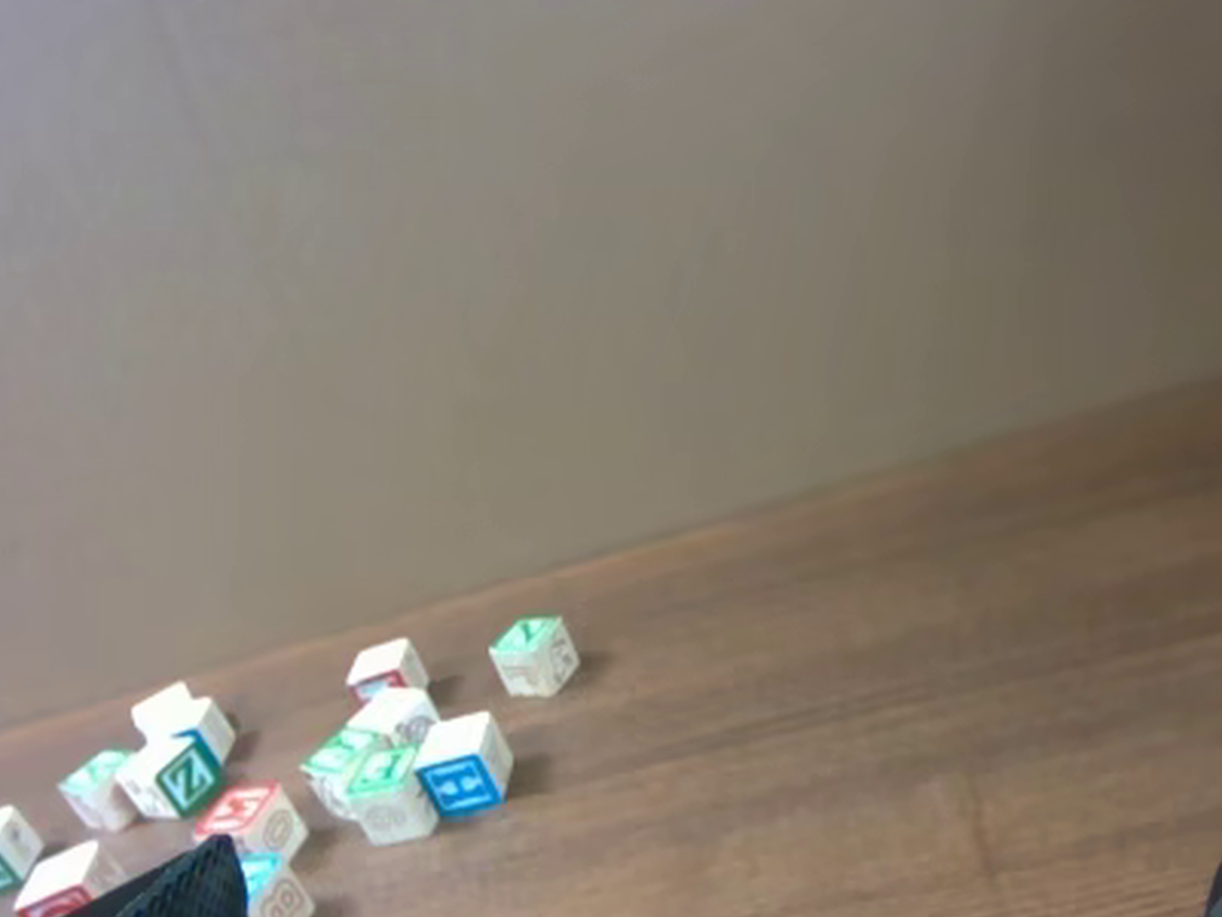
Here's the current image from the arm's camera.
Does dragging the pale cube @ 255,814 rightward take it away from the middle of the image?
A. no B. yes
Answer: A. no
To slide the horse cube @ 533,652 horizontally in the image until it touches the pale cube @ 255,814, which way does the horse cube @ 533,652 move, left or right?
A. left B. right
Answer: A. left
